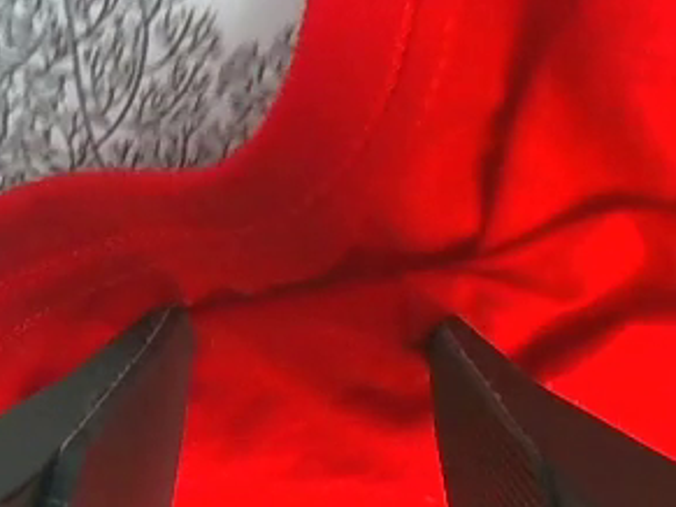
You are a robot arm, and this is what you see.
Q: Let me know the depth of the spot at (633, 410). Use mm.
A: About 158 mm.
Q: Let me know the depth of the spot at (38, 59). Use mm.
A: About 118 mm.
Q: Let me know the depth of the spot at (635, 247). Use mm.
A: About 136 mm.
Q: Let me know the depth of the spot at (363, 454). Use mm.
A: About 166 mm.
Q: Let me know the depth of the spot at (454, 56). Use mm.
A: About 116 mm.
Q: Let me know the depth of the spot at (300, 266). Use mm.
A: About 138 mm.
